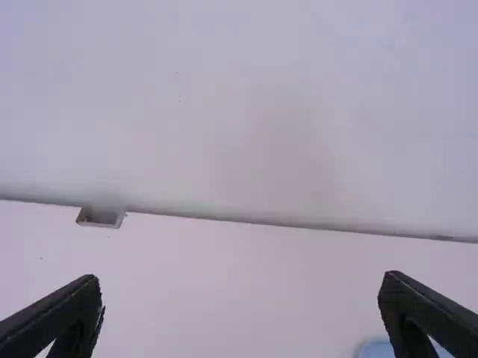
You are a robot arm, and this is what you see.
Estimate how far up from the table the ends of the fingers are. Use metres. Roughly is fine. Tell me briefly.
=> To bring its tips level with the table, the hand must descend 0.29 m.
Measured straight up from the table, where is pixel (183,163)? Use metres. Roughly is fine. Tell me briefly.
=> Measured up from the table, pixel (183,163) is at 0.10 m.
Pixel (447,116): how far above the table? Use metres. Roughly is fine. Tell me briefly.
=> Measured up from the table, pixel (447,116) is at 0.23 m.
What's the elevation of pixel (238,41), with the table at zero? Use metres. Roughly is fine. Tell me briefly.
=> Relative to the table, the height of pixel (238,41) is 0.27 m.
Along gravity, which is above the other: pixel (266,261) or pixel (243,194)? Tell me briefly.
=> The one that's higher is pixel (243,194).
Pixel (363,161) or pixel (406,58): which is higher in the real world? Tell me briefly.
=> Of pixel (363,161) and pixel (406,58), pixel (406,58) is higher.
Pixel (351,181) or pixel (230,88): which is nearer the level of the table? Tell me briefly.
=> Of pixel (351,181) and pixel (230,88), pixel (351,181) is lower.
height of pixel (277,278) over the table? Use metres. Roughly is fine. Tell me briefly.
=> Measured up from the table, pixel (277,278) is at 0.00 m.
